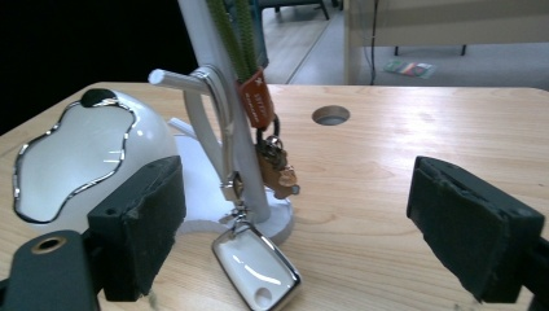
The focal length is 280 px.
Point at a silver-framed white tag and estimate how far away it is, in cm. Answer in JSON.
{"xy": [255, 263], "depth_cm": 20.1}
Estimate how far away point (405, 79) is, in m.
1.70
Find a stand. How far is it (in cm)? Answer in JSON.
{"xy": [194, 25], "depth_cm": 14.3}
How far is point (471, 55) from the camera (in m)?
1.82
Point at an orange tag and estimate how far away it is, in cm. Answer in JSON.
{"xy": [255, 100], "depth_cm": 16.9}
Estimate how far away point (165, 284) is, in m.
0.22
